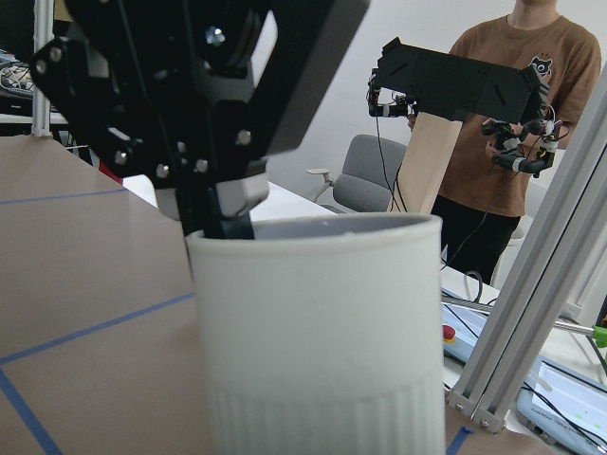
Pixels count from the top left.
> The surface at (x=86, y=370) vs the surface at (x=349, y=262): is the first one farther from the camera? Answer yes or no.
Yes.
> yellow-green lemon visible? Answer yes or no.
No.
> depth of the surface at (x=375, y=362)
143 mm.
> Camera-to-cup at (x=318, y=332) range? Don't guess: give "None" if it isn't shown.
139 mm.
